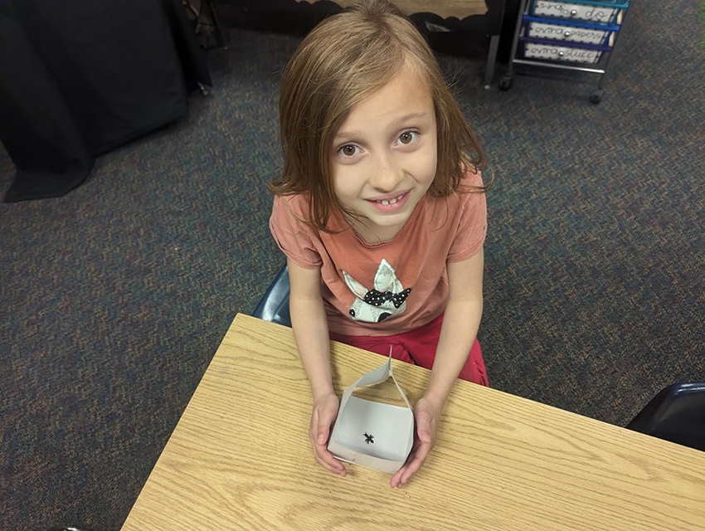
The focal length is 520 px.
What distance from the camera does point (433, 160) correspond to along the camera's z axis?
2.14 ft

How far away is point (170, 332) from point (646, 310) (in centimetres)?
144

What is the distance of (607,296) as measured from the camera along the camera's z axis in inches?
61.0

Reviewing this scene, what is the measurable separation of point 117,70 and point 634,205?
182 centimetres

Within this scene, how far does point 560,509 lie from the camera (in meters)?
0.62

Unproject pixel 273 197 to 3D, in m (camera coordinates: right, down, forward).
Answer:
(-0.29, -0.24, 1.86)

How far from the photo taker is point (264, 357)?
2.47 ft

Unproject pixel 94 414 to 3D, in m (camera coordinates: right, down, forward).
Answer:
(-0.74, 0.43, 1.48)

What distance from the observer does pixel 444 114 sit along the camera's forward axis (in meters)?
0.68

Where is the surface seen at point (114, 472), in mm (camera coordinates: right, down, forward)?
(-645, 559, 1396)

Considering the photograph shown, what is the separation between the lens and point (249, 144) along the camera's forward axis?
201cm

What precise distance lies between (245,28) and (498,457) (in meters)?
2.28

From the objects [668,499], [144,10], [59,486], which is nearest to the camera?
[668,499]

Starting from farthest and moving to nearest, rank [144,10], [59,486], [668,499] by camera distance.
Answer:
1. [144,10]
2. [59,486]
3. [668,499]

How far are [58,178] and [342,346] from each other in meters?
1.65

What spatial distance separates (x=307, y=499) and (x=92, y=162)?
1765mm

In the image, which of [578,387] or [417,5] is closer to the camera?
[578,387]

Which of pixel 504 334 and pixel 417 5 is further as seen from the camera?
pixel 417 5

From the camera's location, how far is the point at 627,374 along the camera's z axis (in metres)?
1.42

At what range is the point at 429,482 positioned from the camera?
650 millimetres

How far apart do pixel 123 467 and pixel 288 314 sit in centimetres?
77

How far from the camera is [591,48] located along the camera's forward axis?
183 centimetres

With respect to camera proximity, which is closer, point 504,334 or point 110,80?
point 504,334
